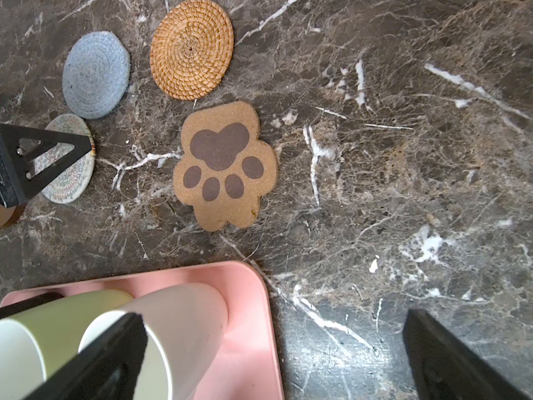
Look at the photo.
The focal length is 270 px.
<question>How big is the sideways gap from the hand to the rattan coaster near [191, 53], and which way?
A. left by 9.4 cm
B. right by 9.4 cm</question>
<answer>A.</answer>
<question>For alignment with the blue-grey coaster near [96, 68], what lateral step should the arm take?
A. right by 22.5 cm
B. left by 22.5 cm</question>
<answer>B.</answer>
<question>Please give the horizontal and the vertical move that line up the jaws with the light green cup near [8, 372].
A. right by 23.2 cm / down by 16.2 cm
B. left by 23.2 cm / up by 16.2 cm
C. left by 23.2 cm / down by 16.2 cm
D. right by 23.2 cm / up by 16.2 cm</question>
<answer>C.</answer>
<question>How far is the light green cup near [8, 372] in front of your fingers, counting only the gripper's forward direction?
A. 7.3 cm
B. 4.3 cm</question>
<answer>A.</answer>
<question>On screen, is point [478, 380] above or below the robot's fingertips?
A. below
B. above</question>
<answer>A.</answer>
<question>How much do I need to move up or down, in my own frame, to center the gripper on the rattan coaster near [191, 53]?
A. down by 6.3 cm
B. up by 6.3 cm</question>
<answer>B.</answer>
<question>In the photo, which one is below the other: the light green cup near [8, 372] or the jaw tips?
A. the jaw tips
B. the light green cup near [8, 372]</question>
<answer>B.</answer>
